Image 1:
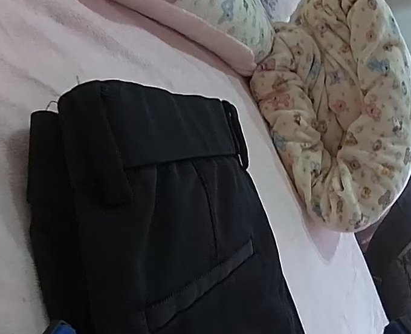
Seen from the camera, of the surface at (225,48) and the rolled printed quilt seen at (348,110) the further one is the rolled printed quilt seen at (348,110).
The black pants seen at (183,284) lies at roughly 6.7 inches from the camera.
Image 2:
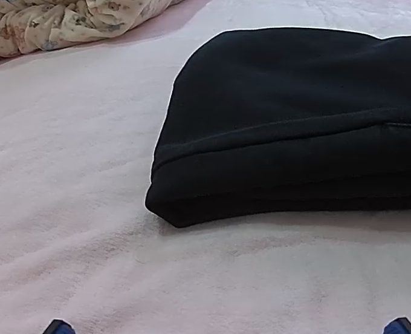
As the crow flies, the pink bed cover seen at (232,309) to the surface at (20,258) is 4.7 inches.
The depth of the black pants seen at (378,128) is 6.7 inches.
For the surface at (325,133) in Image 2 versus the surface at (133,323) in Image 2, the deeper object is the surface at (325,133) in Image 2.
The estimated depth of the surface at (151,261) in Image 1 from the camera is 6.1 inches.
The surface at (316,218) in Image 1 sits 26.7 inches from the camera.
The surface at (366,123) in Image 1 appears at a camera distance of 26.2 inches.
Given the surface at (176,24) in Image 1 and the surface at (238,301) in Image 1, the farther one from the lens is the surface at (176,24) in Image 1.
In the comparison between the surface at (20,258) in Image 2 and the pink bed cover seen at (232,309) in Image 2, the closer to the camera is the pink bed cover seen at (232,309) in Image 2.
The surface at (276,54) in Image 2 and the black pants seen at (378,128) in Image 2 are 5.0 inches apart.
